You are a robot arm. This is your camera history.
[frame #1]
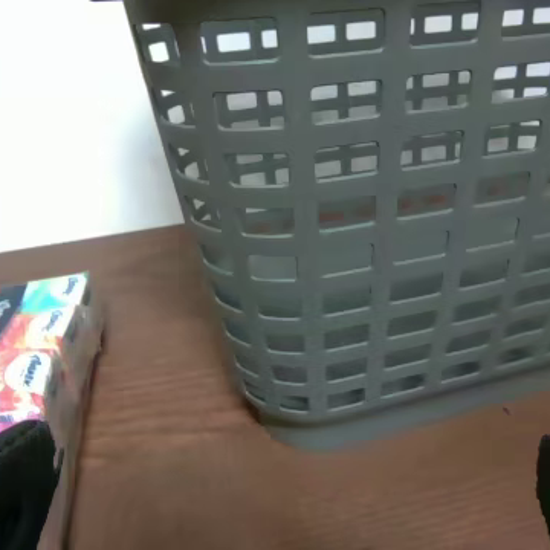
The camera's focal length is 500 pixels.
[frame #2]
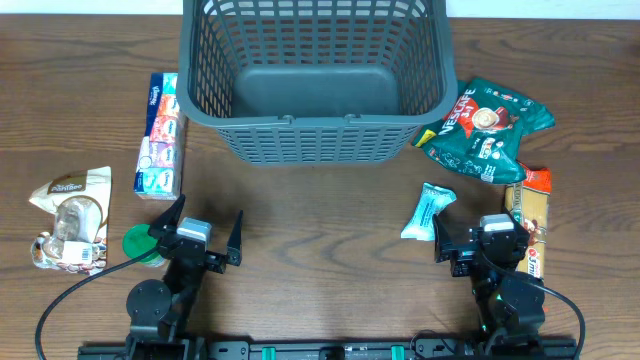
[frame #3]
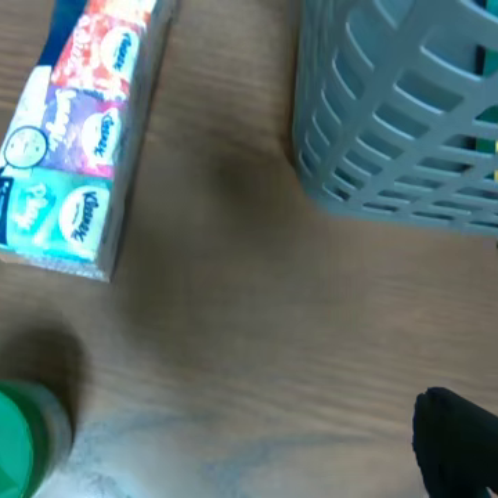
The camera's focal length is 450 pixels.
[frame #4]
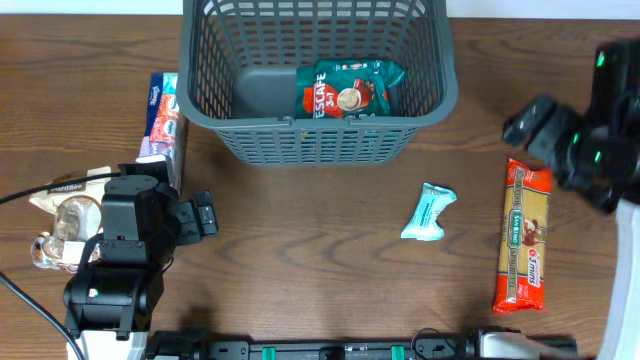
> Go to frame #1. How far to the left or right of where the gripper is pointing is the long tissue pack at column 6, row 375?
It's 173 mm to the left.
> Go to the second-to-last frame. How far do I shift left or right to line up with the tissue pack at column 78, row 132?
Something like 72 mm to the left.
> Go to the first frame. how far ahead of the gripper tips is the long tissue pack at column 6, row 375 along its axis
Around 166 mm forward.
